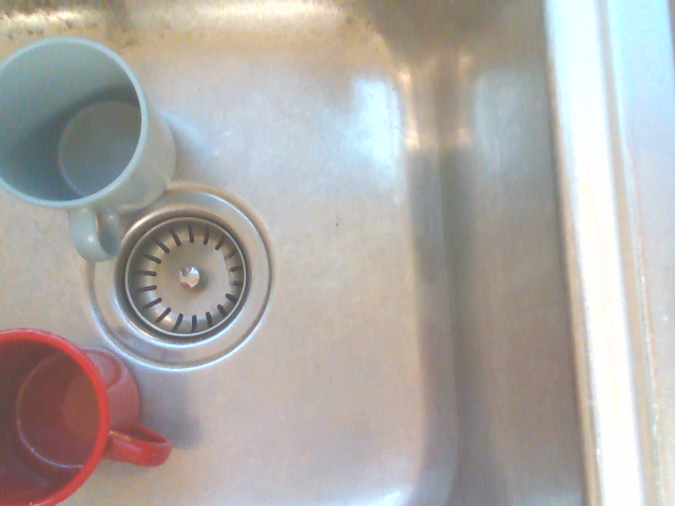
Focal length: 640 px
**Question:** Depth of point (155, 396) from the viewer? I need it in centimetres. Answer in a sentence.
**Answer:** Seen from the camera, point (155, 396) lies at a depth of 39.7 cm.

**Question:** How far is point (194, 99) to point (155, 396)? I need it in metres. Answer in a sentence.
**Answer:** Measured point to point, point (194, 99) and point (155, 396) are 0.187 m apart.

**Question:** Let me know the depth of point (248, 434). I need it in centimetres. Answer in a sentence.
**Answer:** The z-distance from the camera to point (248, 434) is 39.6 cm.

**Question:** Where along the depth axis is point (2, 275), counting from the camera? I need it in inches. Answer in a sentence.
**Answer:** Point (2, 275) is at a depth of 15.8 in.

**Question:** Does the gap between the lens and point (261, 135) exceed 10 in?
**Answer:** Yep.

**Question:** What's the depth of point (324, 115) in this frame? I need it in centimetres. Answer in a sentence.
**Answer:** From the lens, point (324, 115) is about 40.5 cm away.

